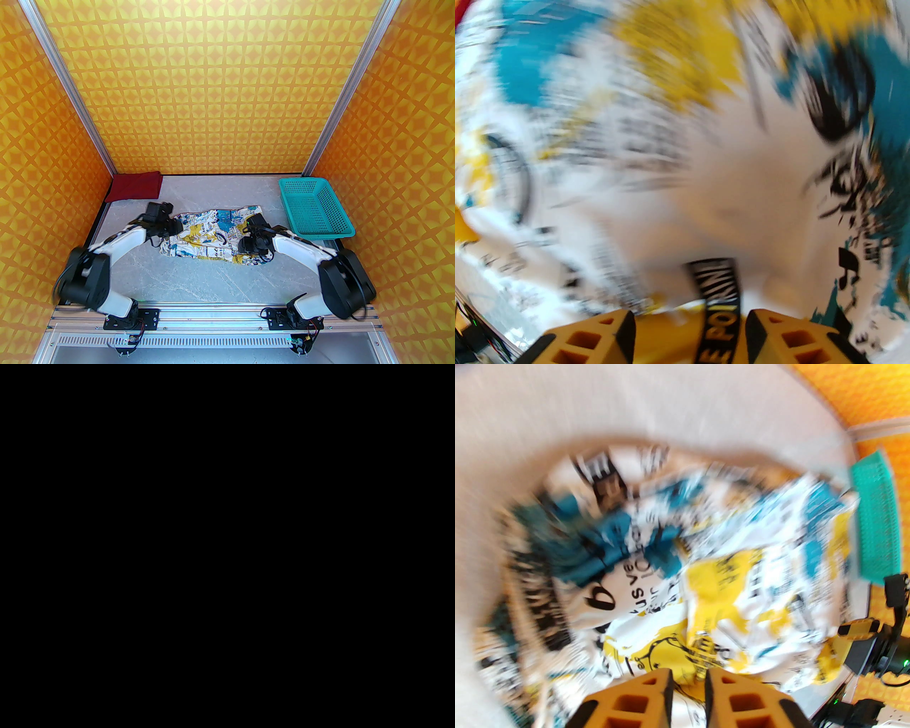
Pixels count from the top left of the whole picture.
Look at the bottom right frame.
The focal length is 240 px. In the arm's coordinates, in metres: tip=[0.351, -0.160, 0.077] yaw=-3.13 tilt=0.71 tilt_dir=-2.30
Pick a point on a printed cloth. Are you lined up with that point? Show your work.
Printed cloth: at (725, 562)
Where the gripper would land if lowered vertically: (630, 634)
Gap right in the image ≈ 0.071 m
Gap up in the image ≈ 0.041 m
Image right, in the arm's axes = (cos(yaw), sin(yaw)) = (cos(-3.13), sin(-3.13)) = (-1.000, -0.012)
Image up, in the arm's axes = (-sin(yaw), cos(yaw)) = (0.012, -1.000)
Move = gap right × image right + gap up × image up = 0.071 × (-1.000, -0.012) + 0.041 × (0.012, -1.000) = (-0.071, -0.042) m
Goal = tip + move = (0.351, -0.160) + (-0.071, -0.042) = (0.280, -0.202) m
Length of the move = √((-0.071)² + (-0.042)²) = 0.082 m
Lined up (within 0.02 m)? 0.082 ≥ 0.02, so no
